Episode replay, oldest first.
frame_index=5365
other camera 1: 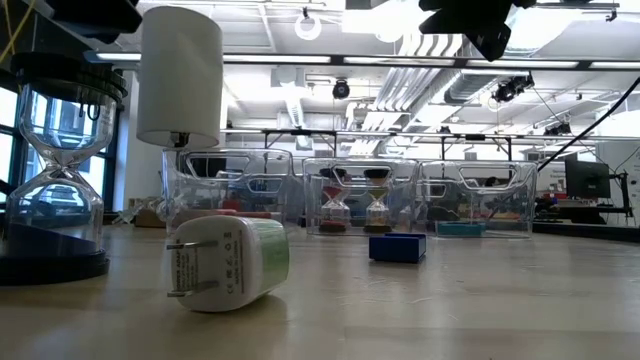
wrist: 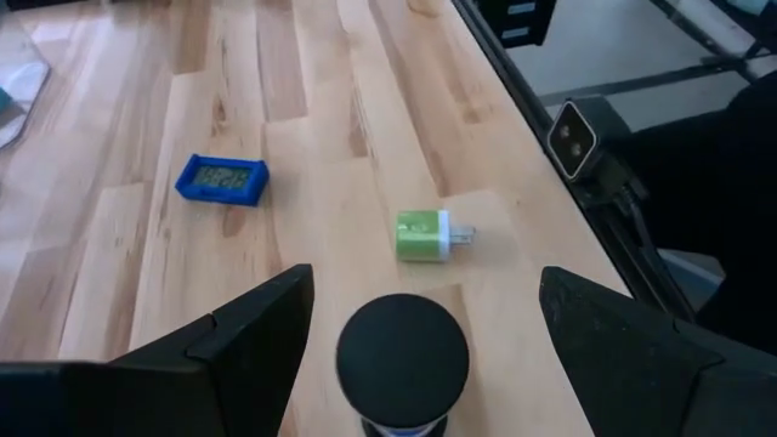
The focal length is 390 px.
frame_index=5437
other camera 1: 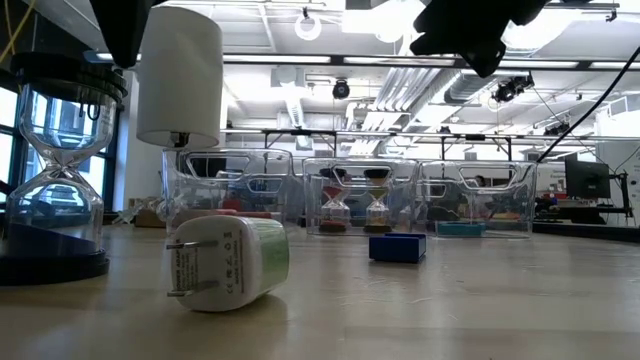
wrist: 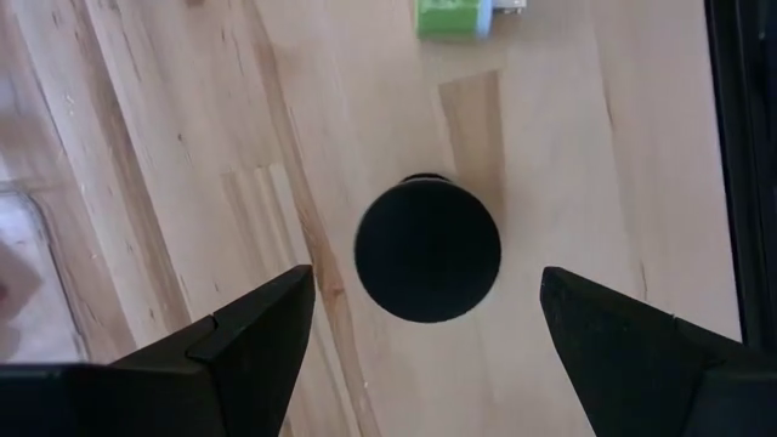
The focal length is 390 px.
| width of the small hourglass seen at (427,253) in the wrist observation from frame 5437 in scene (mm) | 46 |
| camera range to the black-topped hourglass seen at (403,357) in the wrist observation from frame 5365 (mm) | 134 |
